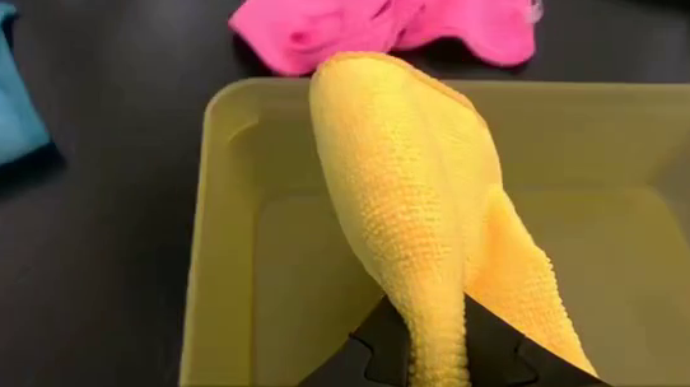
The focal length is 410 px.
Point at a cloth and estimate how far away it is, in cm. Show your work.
Pixel: (297, 31)
Opposite edges: (242, 37), (532, 37)
Apparent size = 532 − 242 = 290 px
True size ≈ 20.1 cm
Depth = focal length × true size ÷ apparent size = 410 × 20.1 ÷ 290 = 28.4 cm
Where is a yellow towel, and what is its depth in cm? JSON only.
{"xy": [441, 242], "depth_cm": 9.0}
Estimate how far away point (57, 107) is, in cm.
22.8
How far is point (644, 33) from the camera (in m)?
0.341
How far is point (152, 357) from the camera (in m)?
0.171
